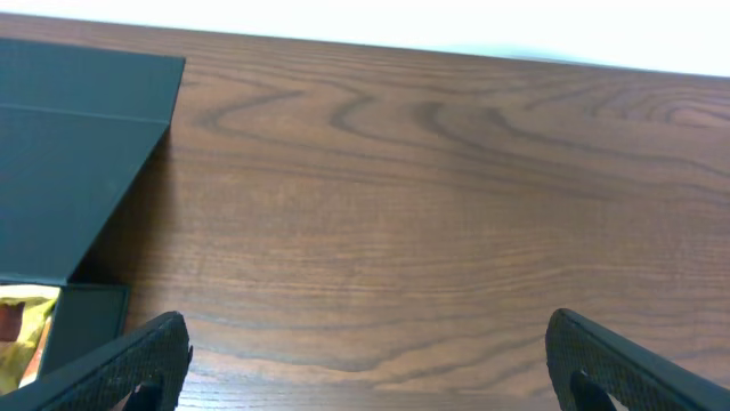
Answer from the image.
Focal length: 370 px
Moving the lid away from the photo's centre by pushing: which side is the pusher on, left or right?
Right.

If the robot turned its wrist camera as little as possible so that the lid ended up dead centre, would it turn left or right?
Left.

